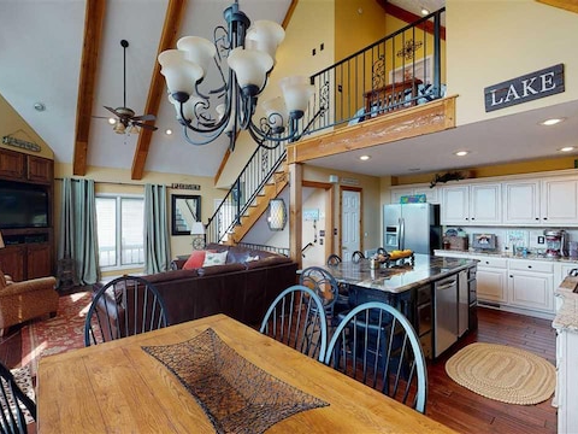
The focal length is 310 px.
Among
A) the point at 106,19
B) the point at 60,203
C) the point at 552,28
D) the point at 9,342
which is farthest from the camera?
the point at 60,203

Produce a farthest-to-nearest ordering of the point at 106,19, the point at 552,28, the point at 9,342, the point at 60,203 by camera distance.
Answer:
the point at 60,203, the point at 106,19, the point at 9,342, the point at 552,28

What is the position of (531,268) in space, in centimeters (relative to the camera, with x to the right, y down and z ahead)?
(332, 70, 437)

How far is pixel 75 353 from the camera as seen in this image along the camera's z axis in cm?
144

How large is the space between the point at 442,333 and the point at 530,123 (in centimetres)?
215

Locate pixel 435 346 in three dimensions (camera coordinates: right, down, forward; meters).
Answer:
(1.38, 1.23, 2.98)

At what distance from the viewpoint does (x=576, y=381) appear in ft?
5.35

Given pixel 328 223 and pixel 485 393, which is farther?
pixel 328 223

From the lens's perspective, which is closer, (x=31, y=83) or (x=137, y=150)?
(x=31, y=83)

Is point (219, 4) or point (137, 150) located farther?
point (137, 150)

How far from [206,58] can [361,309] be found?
1893mm

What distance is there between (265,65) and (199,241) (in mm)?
6365

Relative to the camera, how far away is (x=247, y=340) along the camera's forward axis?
163 centimetres

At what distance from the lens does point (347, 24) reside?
5400mm

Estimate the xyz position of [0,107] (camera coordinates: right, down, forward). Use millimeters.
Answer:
(-4740, -1787, 4800)

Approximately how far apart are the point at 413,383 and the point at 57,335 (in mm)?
3873

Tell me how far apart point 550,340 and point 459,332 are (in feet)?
3.54

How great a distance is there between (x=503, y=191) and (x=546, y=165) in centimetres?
66

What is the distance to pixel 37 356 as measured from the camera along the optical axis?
2.97 metres

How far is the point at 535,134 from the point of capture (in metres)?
3.34

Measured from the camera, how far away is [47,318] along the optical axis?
157 inches

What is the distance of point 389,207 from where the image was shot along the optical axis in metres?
5.87

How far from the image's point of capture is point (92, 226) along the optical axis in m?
6.24
